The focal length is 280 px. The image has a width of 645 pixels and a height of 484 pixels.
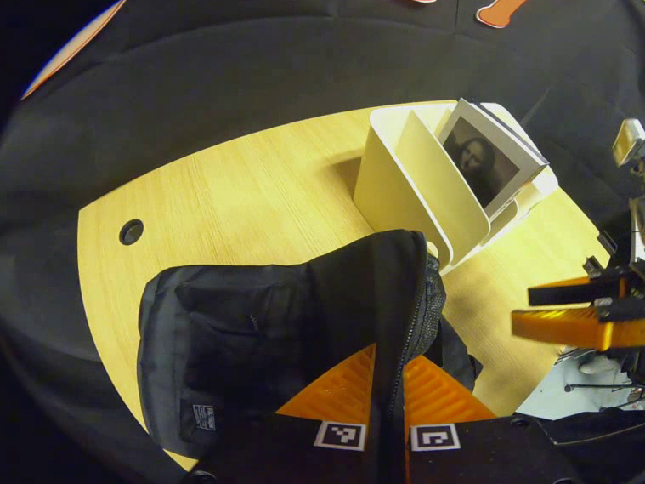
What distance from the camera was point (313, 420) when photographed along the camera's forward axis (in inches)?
2.83

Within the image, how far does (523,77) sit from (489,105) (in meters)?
0.412

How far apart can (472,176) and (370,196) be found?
15.9 cm

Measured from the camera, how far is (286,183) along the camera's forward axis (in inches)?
19.21

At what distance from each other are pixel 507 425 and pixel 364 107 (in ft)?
2.343

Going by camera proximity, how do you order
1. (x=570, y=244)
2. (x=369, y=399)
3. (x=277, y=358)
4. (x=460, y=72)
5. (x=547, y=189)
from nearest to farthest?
(x=369, y=399) < (x=277, y=358) < (x=547, y=189) < (x=570, y=244) < (x=460, y=72)

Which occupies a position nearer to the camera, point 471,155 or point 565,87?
point 471,155

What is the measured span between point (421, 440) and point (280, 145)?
0.577m

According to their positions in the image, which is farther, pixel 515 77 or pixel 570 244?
pixel 515 77

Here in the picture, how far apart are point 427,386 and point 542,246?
0.542 m

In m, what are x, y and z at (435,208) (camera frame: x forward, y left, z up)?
(0.393, -0.174, 0.060)

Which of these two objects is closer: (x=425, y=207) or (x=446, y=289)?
(x=425, y=207)

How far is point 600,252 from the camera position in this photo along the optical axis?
0.419 metres

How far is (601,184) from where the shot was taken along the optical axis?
29.12 inches

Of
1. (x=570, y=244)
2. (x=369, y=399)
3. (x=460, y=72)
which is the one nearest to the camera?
(x=369, y=399)

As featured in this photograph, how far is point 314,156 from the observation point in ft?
1.720

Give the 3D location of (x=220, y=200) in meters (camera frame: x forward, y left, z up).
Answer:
(0.465, 0.188, 0.083)

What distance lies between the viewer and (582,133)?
2.062 ft

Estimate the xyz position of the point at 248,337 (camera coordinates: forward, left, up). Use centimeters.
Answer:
(30.2, 9.4, -12.7)

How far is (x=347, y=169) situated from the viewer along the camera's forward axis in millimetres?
509

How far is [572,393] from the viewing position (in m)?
0.813

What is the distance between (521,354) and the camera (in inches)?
12.89

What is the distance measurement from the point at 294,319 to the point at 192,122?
0.441 metres
